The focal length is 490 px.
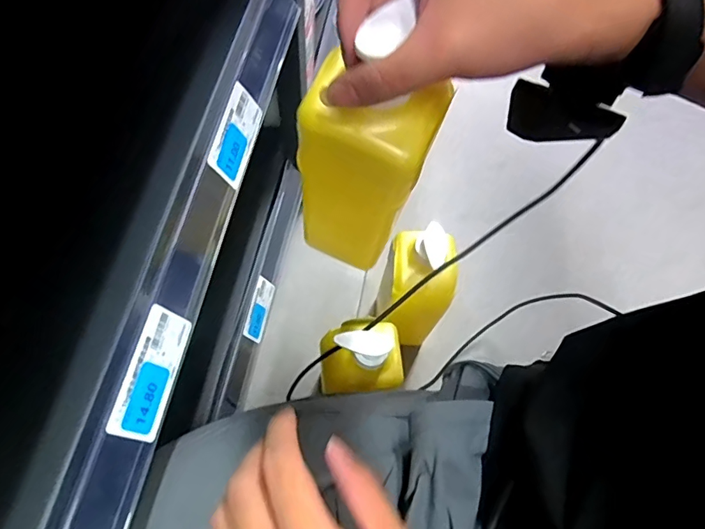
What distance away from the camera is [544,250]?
80.9 centimetres

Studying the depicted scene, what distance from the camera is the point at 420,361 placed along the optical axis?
737 millimetres

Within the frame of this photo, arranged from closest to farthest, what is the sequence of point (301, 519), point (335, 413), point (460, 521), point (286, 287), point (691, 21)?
point (301, 519) < point (691, 21) < point (460, 521) < point (335, 413) < point (286, 287)

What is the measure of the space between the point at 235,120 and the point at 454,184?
0.522 metres

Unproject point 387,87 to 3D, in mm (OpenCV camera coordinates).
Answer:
(15, -77, 214)

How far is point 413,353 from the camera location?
2.407 feet

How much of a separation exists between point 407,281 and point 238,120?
0.856 feet

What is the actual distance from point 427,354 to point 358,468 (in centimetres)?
51.0

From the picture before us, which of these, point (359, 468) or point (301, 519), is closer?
point (301, 519)

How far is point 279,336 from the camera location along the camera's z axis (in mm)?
749

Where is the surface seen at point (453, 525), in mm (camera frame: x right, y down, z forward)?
(69, 177, 336)

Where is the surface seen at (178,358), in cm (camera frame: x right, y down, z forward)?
(-11.7, 6.3, 32.8)

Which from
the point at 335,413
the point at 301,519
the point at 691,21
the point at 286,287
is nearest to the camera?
the point at 301,519

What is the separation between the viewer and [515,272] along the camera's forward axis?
2.605 ft

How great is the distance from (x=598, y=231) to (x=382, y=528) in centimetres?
73.2

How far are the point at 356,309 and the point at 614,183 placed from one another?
461 millimetres

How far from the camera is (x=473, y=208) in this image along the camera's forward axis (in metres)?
0.850

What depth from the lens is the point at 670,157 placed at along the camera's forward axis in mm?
775

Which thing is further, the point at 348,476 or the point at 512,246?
the point at 512,246

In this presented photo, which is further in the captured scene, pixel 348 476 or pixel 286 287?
pixel 286 287

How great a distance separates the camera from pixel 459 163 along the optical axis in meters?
0.811

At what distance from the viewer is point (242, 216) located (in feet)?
2.024

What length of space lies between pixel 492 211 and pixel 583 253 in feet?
0.531
